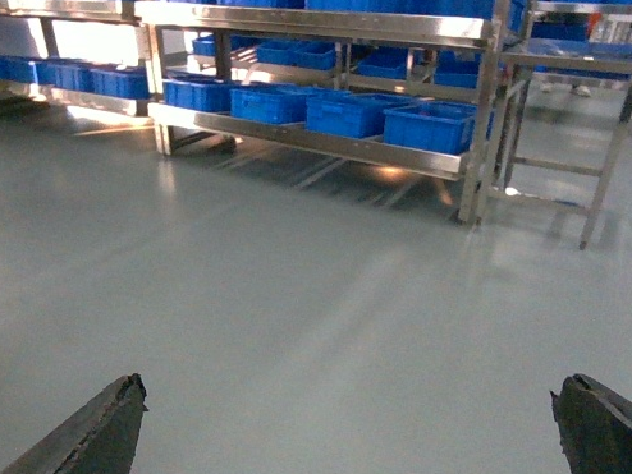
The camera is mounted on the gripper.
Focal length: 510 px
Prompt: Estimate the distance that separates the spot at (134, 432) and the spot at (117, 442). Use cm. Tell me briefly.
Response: The 3D distance between the spot at (134, 432) and the spot at (117, 442) comes to 1 cm.

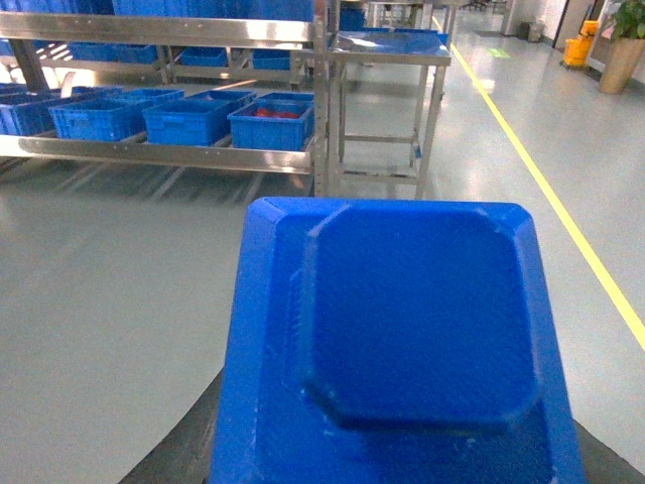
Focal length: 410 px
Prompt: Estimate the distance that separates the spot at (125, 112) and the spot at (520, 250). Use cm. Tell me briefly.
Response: The 3D distance between the spot at (125, 112) and the spot at (520, 250) comes to 237 cm.

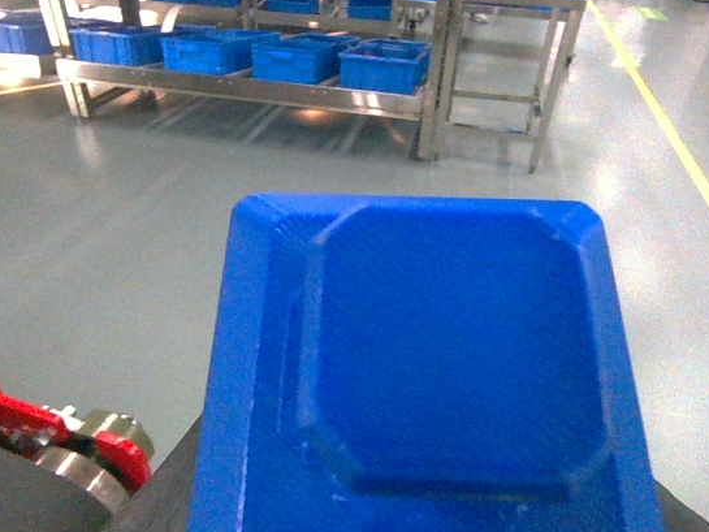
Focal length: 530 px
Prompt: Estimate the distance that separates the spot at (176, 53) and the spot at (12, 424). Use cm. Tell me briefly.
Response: The 3D distance between the spot at (176, 53) and the spot at (12, 424) comes to 243 cm.

